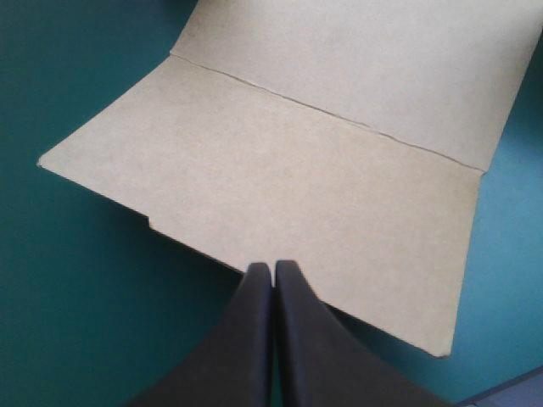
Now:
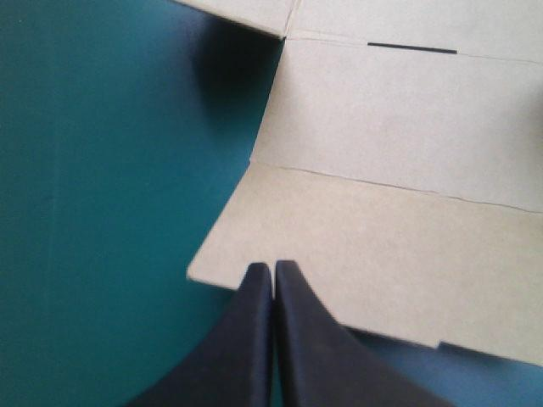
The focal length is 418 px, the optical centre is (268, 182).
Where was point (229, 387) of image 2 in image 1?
on the gripper
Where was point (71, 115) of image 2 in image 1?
out of view
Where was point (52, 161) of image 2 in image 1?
out of view
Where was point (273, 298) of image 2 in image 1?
on the gripper
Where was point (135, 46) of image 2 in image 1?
out of view
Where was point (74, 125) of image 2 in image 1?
out of view
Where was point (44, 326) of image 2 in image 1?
out of view
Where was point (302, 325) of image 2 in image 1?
on the gripper
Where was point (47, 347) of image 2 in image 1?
out of view
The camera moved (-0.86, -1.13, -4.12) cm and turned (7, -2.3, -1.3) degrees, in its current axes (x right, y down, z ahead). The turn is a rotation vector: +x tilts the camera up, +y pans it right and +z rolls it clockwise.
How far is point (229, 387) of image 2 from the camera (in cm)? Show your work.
Same point in image 1: it moves with the camera, so can't triangulate
Estimated depth ≈ 6.3 cm
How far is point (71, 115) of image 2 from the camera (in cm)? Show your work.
Same point in image 1: out of view, so can't triangulate
Estimated depth ≈ 30.6 cm
